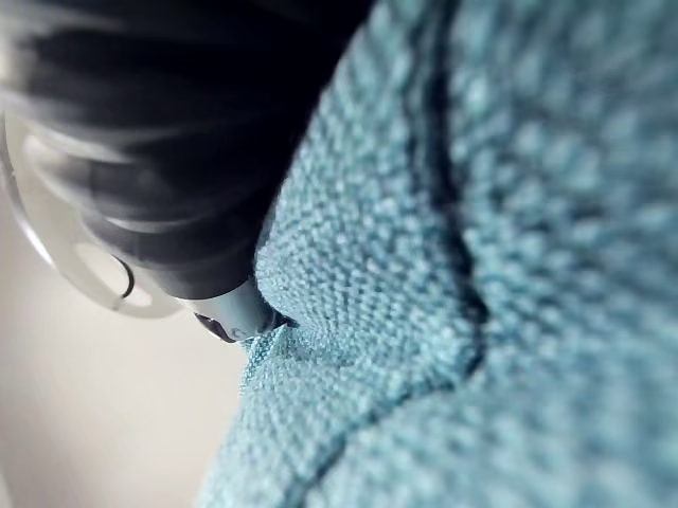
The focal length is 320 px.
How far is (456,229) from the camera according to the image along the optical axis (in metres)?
0.044

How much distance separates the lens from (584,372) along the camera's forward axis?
3.5cm

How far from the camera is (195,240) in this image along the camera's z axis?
73 mm

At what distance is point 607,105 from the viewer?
0.109ft

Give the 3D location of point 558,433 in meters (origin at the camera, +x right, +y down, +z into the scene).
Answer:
(0.024, 0.017, 0.033)

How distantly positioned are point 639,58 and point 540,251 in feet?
0.070

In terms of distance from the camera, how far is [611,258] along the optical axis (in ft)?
0.117

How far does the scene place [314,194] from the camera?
0.176 feet

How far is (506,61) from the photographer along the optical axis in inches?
1.34

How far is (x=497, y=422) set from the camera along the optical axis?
3.7 cm

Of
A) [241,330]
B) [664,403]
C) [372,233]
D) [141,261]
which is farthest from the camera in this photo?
[241,330]

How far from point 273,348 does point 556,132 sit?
2.87 inches

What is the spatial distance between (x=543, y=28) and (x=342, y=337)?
0.056m

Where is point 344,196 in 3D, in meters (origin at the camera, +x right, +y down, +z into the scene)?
(0.002, -0.011, 0.050)

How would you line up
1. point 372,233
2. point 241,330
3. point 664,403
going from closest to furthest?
point 664,403
point 372,233
point 241,330

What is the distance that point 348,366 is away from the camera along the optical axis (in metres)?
0.065

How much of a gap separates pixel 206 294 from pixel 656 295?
8.4 cm

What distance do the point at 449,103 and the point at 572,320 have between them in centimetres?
3.0

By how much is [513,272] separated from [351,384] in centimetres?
3.5

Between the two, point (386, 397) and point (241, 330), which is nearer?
point (386, 397)

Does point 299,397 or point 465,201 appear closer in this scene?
point 465,201

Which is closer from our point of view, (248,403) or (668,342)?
(668,342)

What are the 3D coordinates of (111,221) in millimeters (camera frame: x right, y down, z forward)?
(-46, -9, 67)
